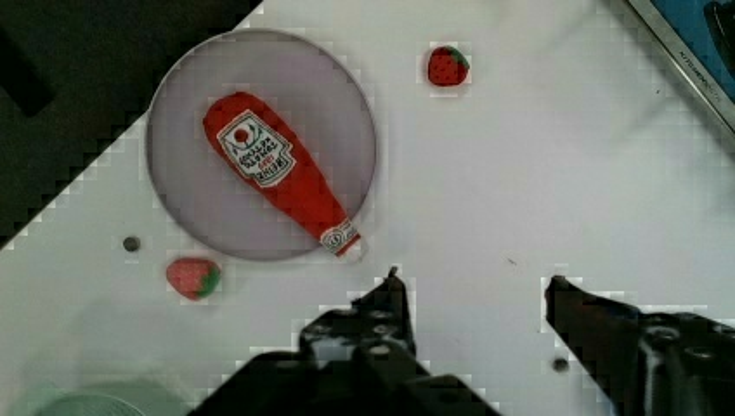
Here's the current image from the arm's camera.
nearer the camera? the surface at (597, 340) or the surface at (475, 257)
The surface at (597, 340)

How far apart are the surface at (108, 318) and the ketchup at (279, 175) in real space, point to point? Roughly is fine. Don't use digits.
Twenty-four centimetres

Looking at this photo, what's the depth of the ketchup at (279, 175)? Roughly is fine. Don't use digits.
Fifty-one centimetres

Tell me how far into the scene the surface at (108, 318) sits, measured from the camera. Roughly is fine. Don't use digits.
Fifty-six centimetres

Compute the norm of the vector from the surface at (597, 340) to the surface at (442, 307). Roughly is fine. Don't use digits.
Forty-four centimetres

